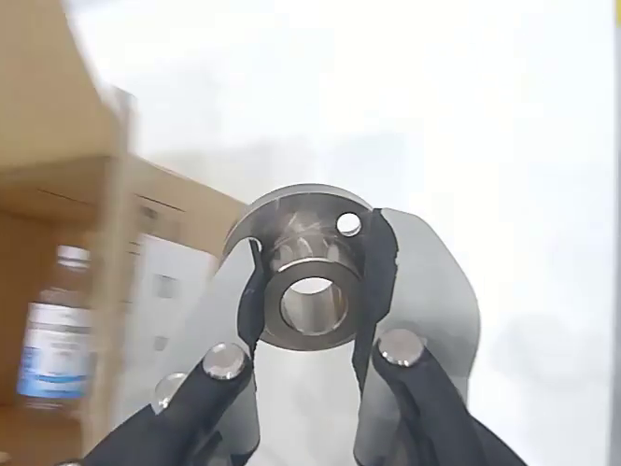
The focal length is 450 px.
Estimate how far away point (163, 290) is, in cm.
30.1
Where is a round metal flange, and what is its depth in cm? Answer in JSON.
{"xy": [307, 231], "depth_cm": 12.8}
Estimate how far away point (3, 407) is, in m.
0.472
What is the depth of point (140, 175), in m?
0.276
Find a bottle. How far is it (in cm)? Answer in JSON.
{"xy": [54, 371], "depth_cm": 43.2}
